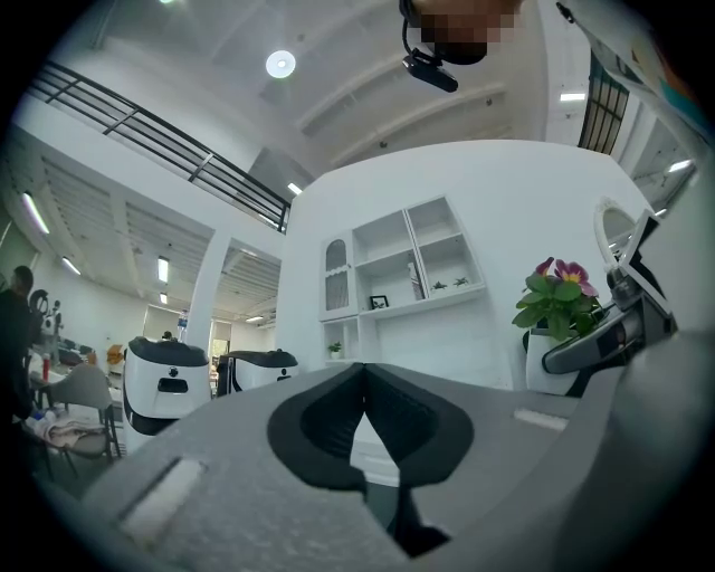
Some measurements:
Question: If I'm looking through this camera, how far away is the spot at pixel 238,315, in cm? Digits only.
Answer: 497.5

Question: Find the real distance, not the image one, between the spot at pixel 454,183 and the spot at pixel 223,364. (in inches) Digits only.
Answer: 94.3

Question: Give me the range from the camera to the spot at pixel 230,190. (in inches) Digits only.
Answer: 77.7

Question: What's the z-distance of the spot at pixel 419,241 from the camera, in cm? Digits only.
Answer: 116.8

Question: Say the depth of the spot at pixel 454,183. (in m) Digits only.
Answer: 1.153

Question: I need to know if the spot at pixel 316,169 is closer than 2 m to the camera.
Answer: No

